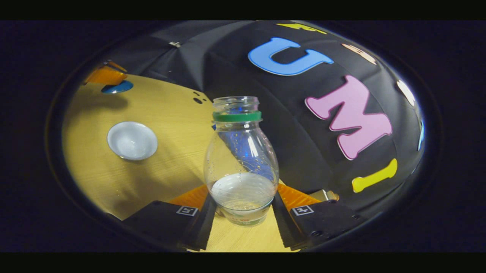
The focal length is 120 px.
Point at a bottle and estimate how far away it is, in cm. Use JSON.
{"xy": [240, 161], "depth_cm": 8.8}
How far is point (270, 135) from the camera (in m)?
0.523
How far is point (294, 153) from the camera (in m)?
0.495
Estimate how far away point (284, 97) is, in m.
0.443
